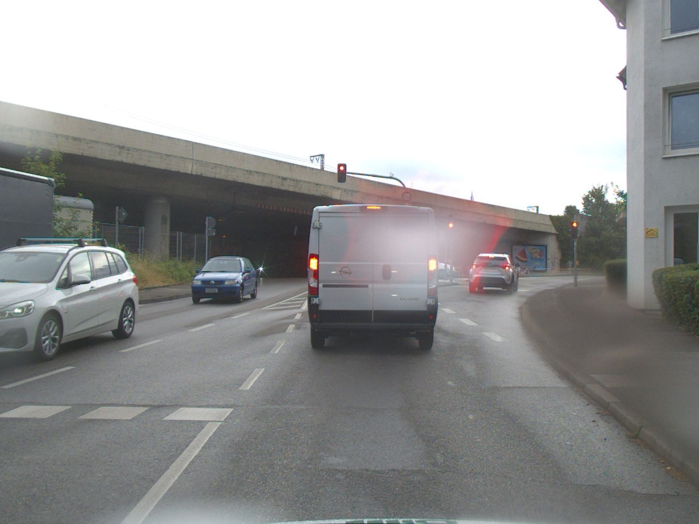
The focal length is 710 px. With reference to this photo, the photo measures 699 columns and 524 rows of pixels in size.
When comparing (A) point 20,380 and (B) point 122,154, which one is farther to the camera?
(B) point 122,154

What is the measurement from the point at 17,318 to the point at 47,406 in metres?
3.46

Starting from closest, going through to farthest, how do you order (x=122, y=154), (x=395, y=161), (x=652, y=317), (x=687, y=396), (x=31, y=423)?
1. (x=31, y=423)
2. (x=687, y=396)
3. (x=652, y=317)
4. (x=122, y=154)
5. (x=395, y=161)

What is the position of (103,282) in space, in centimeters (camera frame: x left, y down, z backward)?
(410, 32, -1183)

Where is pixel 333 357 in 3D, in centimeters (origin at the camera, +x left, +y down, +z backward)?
(22, 133, -1032)

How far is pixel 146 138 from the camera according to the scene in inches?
1492

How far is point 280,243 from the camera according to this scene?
7872 centimetres

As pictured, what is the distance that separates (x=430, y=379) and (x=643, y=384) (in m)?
2.40

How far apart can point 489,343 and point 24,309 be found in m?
7.27

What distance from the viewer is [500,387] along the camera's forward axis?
8023 millimetres

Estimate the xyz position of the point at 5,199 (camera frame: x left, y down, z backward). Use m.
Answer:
(7.49, -1.31, -15.51)

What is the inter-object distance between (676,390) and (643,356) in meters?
2.34

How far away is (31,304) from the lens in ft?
32.9

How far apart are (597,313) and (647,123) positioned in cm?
463

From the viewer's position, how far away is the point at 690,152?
645 inches

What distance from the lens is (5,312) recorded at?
965 centimetres

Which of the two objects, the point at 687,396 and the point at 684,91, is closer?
the point at 687,396

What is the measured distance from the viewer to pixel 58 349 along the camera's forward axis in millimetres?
10267

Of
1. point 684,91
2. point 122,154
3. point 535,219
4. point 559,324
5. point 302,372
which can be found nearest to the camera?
point 302,372

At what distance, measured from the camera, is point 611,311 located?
16802 millimetres

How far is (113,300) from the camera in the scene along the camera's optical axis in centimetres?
1209

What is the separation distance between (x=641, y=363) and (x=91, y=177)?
114 ft

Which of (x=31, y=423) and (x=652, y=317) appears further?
(x=652, y=317)
